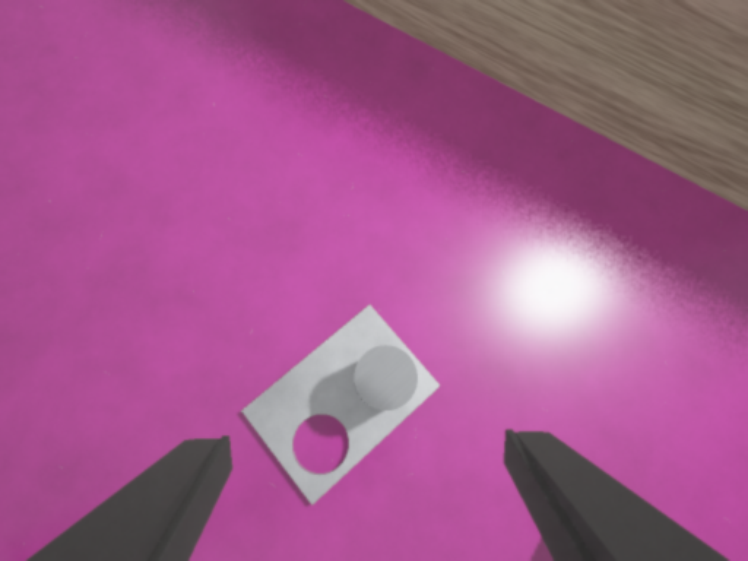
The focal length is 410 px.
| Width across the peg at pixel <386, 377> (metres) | 0.05 |
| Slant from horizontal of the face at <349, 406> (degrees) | 0 |
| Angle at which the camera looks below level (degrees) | 74 |
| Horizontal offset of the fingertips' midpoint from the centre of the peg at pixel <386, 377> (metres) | 0.03 |
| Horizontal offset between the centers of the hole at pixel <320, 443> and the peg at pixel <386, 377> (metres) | 0.07 |
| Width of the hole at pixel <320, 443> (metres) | 0.05 |
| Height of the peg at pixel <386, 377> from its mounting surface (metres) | 0.05 |
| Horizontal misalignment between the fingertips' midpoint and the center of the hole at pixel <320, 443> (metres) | 0.04 |
